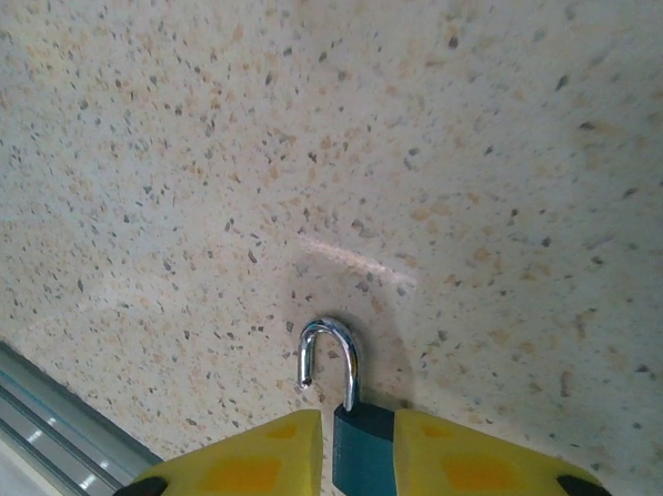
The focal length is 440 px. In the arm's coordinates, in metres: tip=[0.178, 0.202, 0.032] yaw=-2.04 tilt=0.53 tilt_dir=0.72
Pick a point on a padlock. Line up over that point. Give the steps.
Padlock: pixel (363, 458)
Where the gripper would land: (400, 382)
Gap right in the image ≈ -0.005 m
Gap up in the image ≈ -0.018 m
Image right, in the arm's axes = (cos(yaw), sin(yaw)) = (cos(-2.04), sin(-2.04)) = (-0.452, -0.892)
Image up, in the arm's axes = (-sin(yaw), cos(yaw)) = (0.892, -0.452)
Move = gap right × image right + gap up × image up = -0.005 × (-0.452, -0.892) + (-0.018) × (0.892, -0.452) = (-0.014, 0.013) m
Target = tip + move = (0.178, 0.202) + (-0.014, 0.013) = (0.164, 0.215) m
Distance to move = √((-0.014)² + 0.013²) = 0.019 m
Already lined up (within 0.02 m)? 0.019 < 0.02, so yes
